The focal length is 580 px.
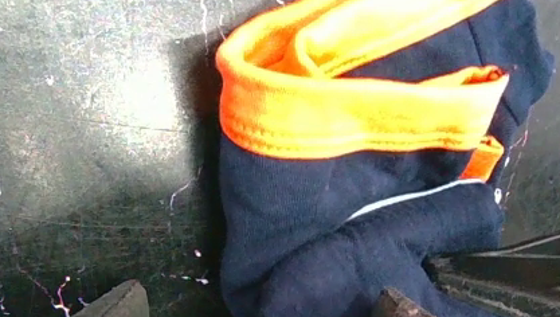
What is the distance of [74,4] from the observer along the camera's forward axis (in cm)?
12.5

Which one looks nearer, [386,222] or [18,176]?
[18,176]

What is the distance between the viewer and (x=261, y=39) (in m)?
0.144

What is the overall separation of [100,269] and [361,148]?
0.071 metres

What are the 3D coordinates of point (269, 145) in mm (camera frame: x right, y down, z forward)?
(-3, -3, 135)

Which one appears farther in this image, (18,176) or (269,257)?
(269,257)

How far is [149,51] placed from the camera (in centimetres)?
13.6

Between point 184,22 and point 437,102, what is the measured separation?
64 mm

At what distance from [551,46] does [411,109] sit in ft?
0.349

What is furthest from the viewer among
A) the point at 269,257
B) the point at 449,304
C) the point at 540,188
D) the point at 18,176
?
the point at 540,188

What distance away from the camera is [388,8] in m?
0.155

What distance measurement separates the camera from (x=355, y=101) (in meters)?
0.136

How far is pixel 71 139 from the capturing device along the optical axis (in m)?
0.130

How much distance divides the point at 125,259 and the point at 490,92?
10.3cm

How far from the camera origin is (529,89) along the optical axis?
196mm

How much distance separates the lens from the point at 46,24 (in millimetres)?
122

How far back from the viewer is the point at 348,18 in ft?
0.495

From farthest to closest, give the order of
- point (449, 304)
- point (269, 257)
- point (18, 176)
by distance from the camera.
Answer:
point (449, 304) > point (269, 257) > point (18, 176)

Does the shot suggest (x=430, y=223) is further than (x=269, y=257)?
Yes

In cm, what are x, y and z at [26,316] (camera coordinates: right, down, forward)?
(-6.0, 3.7, 13.2)

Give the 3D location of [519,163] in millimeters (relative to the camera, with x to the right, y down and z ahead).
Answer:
(92, 2, 227)

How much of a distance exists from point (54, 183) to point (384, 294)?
3.13 inches

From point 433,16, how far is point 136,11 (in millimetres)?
78
